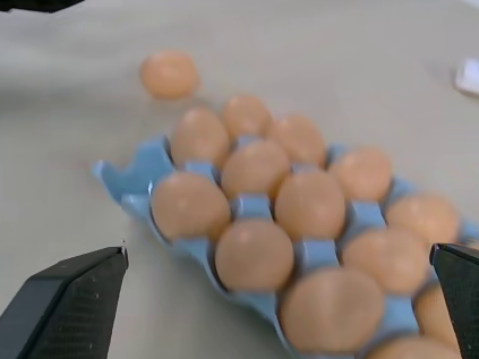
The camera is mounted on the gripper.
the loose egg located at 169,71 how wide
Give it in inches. 1.9in
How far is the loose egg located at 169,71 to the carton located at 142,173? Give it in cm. 13.0cm
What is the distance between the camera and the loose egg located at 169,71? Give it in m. 0.378m
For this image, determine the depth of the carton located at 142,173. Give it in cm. 29.0cm
